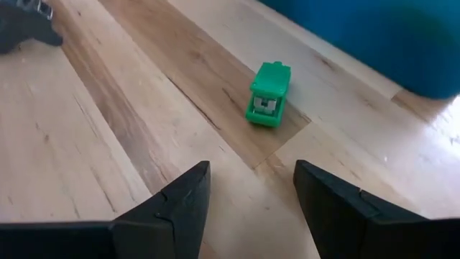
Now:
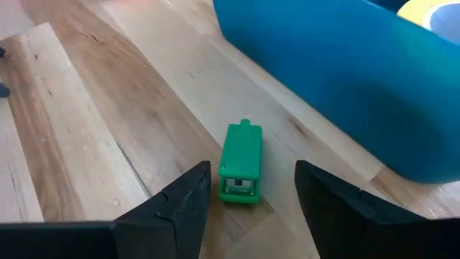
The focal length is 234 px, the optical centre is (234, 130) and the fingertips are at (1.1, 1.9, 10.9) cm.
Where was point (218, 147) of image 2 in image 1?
[254, 73]
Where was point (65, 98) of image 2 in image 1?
[113, 45]
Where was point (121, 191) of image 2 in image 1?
[178, 112]
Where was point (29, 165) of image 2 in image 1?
[92, 96]
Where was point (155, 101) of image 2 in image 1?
[196, 45]
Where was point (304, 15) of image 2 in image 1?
out of view
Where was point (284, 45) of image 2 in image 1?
out of view
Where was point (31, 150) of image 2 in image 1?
[92, 85]
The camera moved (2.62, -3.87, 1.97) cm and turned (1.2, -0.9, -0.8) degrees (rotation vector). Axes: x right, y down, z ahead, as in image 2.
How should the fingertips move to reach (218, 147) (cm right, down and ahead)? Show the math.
In image 1: (254, 73)
Lens distortion: small
With the camera's turn undone = (254, 73) rotated by (-1.2, 0.9, 0.8) degrees = (258, 78)
Disparity in y = 78 - 147 = -69 px
Pixels from centre = 78 - 130 = -52 px
Depth = (focal length × move down - pixels from centre × move ahead) / disparity = (234 × (-3.87) - (-52) × 1.97) / (-69) = (-905.58 - (-102.44)) / (-69) = -803.14 / (-69) = 11.6 cm
Right of the camera = (x - centre x) × depth / focal length = (218 - 234) × 11.6 / 234 = -0.8 cm
Down from the camera = (y - centre y) × depth / focal length = (147 - 130) × 11.6 / 234 = 0.8 cm
Offset = (right, down, depth) - fingertips = (-0.8, 0.8, 11.6) - (1.1, 1.9, 10.9) = (-1.9, -1.1, 0.7) cm
Between the fingers? maybe
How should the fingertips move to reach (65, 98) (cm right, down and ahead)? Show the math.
In image 1: (113, 45)
Lens distortion: small
With the camera's turn undone = (113, 45) rotated by (-1.2, 0.9, 0.8) degrees = (120, 50)
Disparity in x = 120 - 65 = 55 px
Pixels from centre = 120 - 234 = -114 px
Depth = (focal length × move right - pixels from centre × move ahead) / disparity = (234 × 2.62 - (-114) × 1.97) / 55 = (613.08 - (-224.58)) / 55 = 837.66 / 55 = 15.2 cm
Right of the camera ≈ -11.2 cm
Down from the camera ≈ -2.1 cm
Offset = (right, down, depth) - fingertips = (-11.2, -2.1, 15.2) - (1.1, 1.9, 10.9) = (-12.3, -4.0, 4.3) cm
Between the fingers? no
